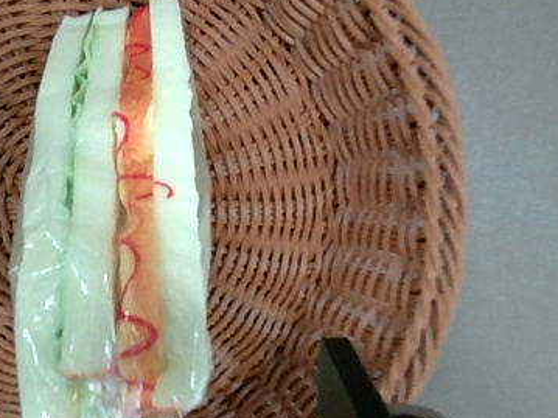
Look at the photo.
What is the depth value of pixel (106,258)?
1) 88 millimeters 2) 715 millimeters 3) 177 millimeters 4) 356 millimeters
3
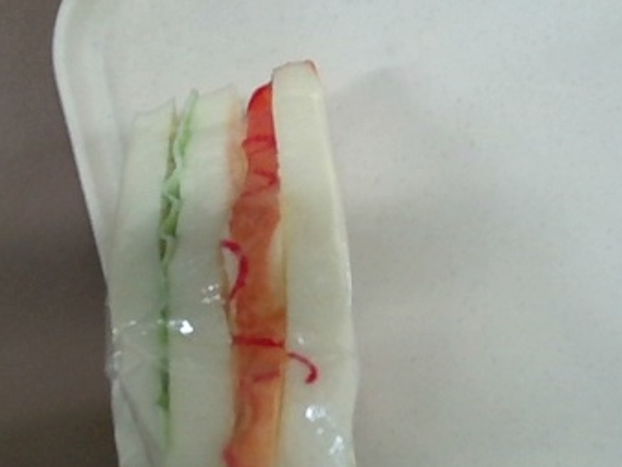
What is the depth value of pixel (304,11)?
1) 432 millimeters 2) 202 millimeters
2
